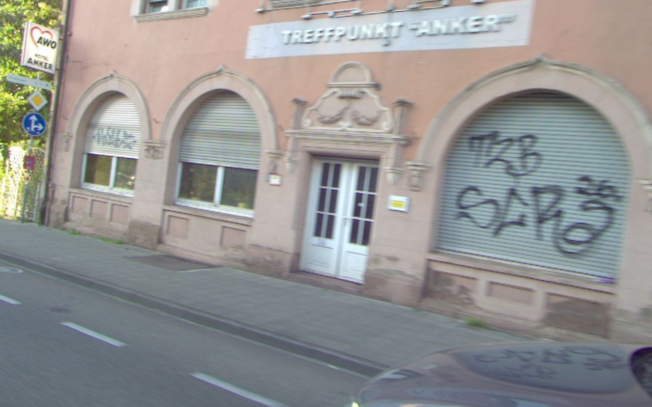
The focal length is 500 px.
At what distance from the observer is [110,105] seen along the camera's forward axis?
12844mm

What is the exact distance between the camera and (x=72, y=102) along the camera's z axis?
13.2 m

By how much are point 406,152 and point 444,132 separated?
2.25 ft

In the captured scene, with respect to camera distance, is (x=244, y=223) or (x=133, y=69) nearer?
(x=244, y=223)

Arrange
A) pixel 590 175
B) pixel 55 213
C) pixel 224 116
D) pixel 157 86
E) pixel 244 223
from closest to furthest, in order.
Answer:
1. pixel 590 175
2. pixel 244 223
3. pixel 224 116
4. pixel 157 86
5. pixel 55 213

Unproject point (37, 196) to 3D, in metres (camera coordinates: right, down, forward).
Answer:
(-8.04, -0.18, 14.00)

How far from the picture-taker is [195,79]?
10.8m

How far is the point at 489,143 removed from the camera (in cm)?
773

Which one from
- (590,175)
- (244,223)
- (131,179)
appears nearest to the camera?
(590,175)

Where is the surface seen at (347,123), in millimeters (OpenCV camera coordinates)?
(376, -1340, 8751)

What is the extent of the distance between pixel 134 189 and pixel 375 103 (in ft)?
21.3

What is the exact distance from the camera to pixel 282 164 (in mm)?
9479

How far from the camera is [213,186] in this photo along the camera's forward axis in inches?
437

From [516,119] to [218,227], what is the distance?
6.01m

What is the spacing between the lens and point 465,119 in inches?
303

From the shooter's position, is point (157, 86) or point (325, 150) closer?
point (325, 150)

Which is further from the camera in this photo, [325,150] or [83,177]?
[83,177]

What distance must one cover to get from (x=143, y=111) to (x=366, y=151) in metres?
5.98

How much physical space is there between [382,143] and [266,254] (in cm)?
305

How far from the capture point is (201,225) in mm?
10599

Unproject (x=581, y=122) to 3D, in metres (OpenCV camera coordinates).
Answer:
(3.60, -1.10, 7.10)

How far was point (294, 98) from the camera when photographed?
9415mm

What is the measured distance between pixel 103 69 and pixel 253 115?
5.06 m
